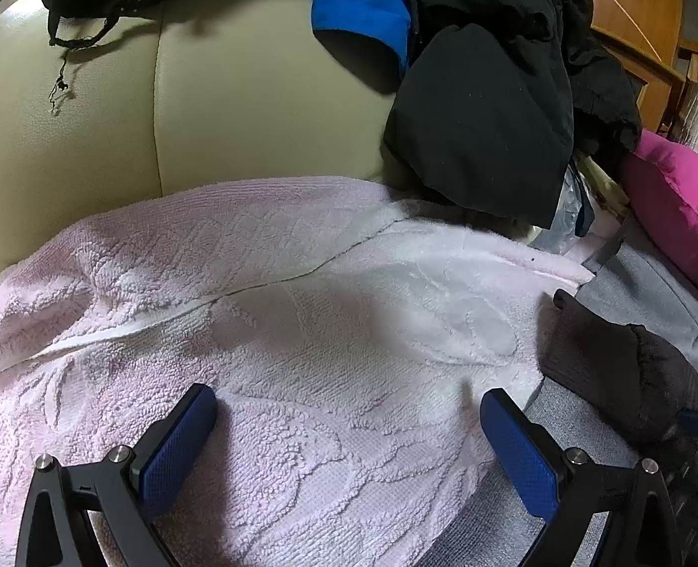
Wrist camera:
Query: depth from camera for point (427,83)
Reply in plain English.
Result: Point (427,83) sits about 20.5 cm away.
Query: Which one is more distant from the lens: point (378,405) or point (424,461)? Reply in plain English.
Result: The more distant is point (378,405).
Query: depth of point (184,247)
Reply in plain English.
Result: It's about 18.4 cm away.
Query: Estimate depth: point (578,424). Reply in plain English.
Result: About 13.4 cm.
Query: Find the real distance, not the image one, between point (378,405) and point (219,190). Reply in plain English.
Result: 18.7 cm
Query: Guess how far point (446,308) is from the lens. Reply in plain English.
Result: The depth is 21.3 cm.
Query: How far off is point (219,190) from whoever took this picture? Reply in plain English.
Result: Point (219,190) sits about 21.3 cm away.
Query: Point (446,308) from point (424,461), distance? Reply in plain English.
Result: About 11.4 cm.
